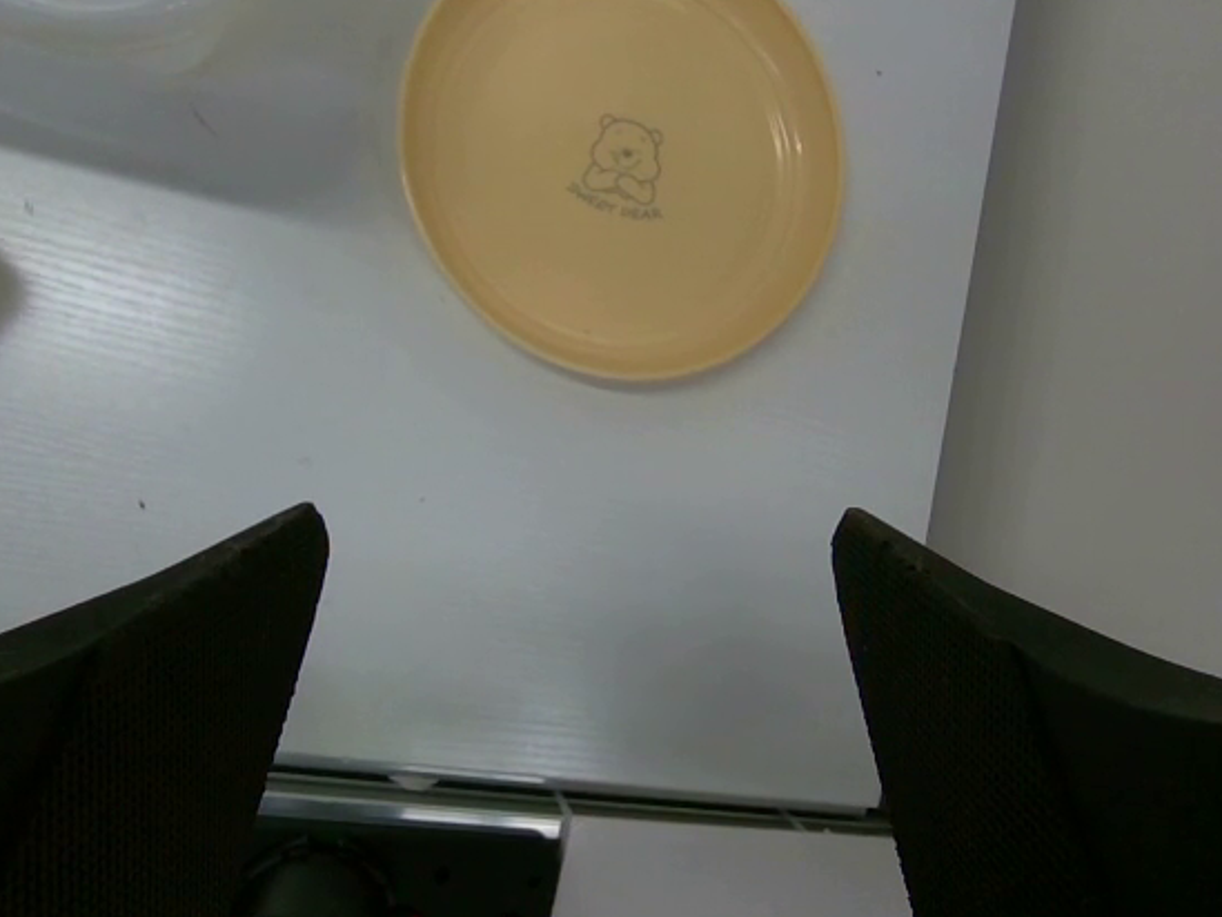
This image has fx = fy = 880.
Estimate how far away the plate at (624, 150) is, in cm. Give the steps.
Actual size ≈ 20.0 cm
Edge pixels: (401, 148), (840, 148)
Apparent size = 840 − 401 = 439 px
Depth = focal length × actual size / apparent size = 880 × 20.0 / 439 = 40.1 cm
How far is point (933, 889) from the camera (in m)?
0.101
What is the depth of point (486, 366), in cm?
37.5
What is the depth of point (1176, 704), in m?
0.066
